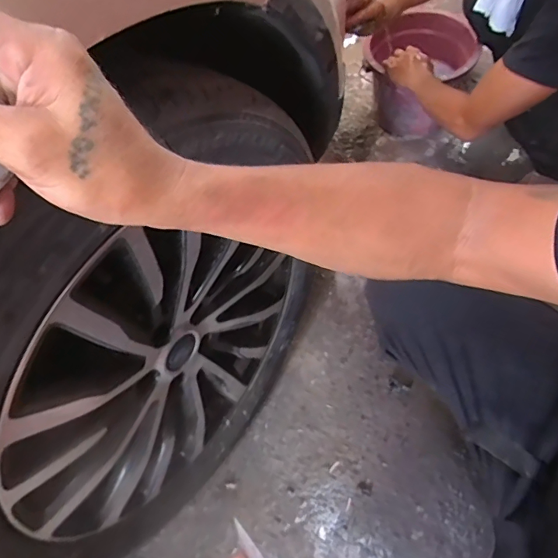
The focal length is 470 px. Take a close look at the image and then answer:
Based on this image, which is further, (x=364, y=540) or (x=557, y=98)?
(x=364, y=540)

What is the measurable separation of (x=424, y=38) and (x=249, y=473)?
42.82 inches

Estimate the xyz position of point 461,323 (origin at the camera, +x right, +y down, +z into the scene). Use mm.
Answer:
(224, 54, 572)

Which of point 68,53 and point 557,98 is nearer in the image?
point 68,53

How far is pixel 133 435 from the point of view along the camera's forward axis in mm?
615

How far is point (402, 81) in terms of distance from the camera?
98.5 cm

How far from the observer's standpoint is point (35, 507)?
0.512 m

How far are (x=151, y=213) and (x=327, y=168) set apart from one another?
0.132 meters

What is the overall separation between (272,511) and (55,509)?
39.8cm

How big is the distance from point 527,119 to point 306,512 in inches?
29.33

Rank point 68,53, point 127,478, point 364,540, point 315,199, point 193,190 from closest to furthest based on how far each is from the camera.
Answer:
1. point 68,53
2. point 193,190
3. point 315,199
4. point 127,478
5. point 364,540

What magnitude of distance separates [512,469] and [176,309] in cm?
40.6

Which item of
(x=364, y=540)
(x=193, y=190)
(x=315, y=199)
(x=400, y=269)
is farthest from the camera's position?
(x=364, y=540)

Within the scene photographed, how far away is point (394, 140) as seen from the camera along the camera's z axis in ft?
3.917

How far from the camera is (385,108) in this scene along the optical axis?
3.845 feet

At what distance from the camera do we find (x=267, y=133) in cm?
53.7

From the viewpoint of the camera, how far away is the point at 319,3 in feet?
1.742

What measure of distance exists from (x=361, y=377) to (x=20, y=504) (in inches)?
23.55

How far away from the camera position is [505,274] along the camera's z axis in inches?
12.77

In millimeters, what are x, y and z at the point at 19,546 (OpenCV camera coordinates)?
(-268, 275, 513)

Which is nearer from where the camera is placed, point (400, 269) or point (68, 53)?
point (68, 53)

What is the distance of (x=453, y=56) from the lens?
1126mm

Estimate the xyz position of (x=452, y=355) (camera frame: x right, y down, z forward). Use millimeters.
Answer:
(211, 91, 572)
